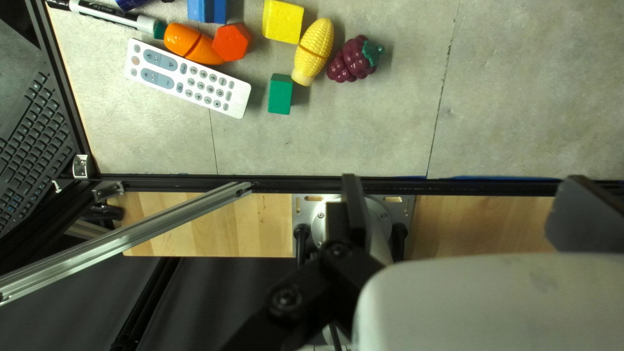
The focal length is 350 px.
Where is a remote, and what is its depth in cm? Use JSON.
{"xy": [161, 70], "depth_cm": 41.7}
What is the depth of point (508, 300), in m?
0.070
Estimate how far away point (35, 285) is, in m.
0.313
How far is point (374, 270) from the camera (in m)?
0.097
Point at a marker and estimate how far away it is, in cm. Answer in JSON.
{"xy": [139, 22], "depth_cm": 39.6}
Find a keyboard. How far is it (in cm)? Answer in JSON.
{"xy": [35, 143], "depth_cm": 52.9}
